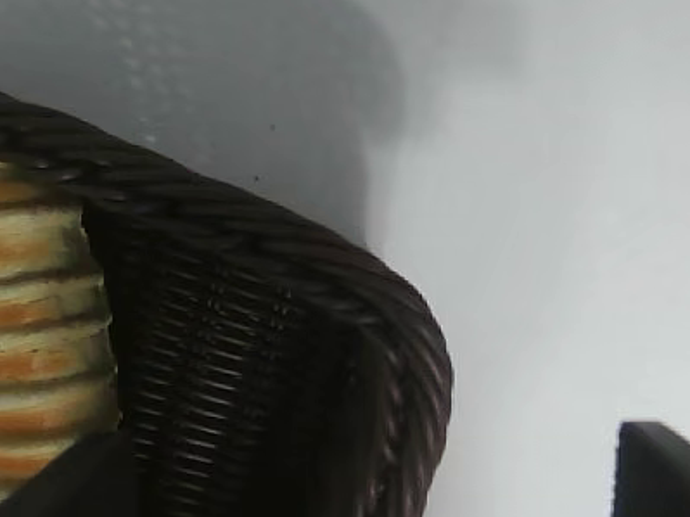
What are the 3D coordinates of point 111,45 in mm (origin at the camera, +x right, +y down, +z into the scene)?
(-84, -77, 324)

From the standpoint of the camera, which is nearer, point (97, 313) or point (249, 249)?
point (249, 249)

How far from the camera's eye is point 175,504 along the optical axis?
12.77 inches

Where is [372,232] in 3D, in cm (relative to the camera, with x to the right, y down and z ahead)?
(1.0, -0.9, 31.3)

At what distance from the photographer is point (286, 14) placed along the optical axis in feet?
1.029

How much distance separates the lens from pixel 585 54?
300mm

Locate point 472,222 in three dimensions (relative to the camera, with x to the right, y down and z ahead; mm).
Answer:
(45, -13, 308)

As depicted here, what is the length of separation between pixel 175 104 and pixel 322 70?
0.180 ft

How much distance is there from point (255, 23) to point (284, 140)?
4.3 cm

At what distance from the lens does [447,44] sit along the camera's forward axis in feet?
1.004

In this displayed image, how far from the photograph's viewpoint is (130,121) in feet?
1.064

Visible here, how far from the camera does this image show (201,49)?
0.319 m

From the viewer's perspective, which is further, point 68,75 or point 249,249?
point 68,75

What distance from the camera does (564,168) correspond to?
0.303 meters

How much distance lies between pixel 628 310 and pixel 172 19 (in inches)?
7.49

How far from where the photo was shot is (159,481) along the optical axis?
325 millimetres

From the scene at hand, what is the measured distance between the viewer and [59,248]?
27.9 cm

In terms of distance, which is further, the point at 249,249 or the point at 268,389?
the point at 268,389

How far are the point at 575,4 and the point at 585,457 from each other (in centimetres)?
15.5

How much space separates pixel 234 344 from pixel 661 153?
0.162m

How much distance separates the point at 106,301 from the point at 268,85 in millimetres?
94
